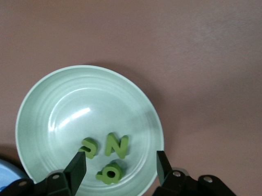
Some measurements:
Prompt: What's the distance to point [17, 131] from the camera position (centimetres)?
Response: It's 21.1 cm away.

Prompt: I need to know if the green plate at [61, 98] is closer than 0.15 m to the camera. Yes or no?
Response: No

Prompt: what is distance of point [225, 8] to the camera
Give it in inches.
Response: About 7.5 in from the camera.

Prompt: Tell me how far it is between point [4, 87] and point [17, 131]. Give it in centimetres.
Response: Close to 7.7 cm.

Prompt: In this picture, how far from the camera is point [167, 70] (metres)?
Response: Estimated at 0.208 m.

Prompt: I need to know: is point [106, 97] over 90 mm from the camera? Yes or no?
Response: Yes

